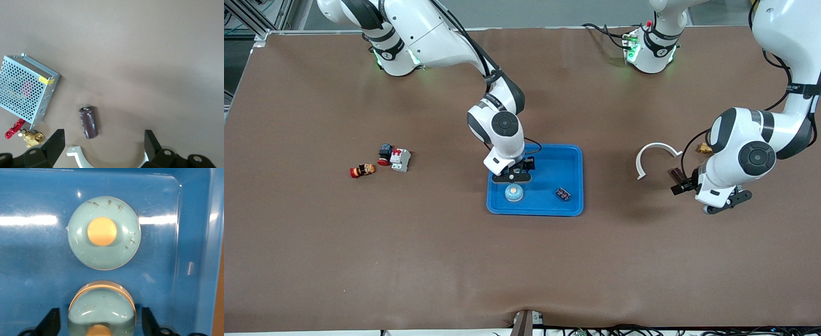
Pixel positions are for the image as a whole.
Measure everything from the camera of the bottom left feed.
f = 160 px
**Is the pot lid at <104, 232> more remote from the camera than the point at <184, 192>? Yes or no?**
no

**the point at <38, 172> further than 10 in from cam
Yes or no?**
no

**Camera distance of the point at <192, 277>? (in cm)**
13.2 cm

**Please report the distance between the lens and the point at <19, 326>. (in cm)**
16.1 cm

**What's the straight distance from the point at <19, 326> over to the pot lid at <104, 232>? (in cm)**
13.7 cm

